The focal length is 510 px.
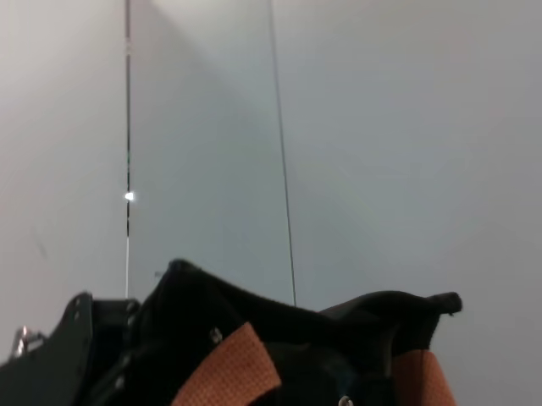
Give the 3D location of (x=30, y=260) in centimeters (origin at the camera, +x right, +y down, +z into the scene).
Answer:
(-40.5, 9.3, 85.1)

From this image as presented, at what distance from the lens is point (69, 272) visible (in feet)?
2.93

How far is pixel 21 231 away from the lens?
852 mm

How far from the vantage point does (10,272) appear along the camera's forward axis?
825 mm

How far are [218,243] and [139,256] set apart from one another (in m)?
0.19

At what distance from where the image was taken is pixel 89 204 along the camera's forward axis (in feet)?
3.10

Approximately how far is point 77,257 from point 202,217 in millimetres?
238

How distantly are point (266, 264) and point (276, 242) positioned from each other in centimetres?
3.7

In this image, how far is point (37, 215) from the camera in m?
0.88

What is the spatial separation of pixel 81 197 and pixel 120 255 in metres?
0.13

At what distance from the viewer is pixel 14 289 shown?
0.82 metres

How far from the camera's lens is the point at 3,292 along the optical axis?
31.92 inches

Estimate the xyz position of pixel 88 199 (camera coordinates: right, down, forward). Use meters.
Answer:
(-0.345, -0.009, 0.947)

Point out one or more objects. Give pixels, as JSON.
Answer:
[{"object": "strap", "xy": [232, 368]}]

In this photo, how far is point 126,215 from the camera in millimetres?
999
